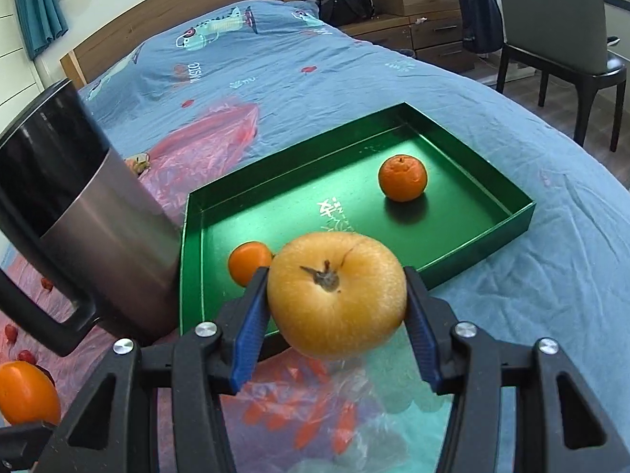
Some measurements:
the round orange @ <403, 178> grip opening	45 mm
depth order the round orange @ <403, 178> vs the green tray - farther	the green tray
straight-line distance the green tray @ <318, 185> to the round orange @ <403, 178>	108 mm
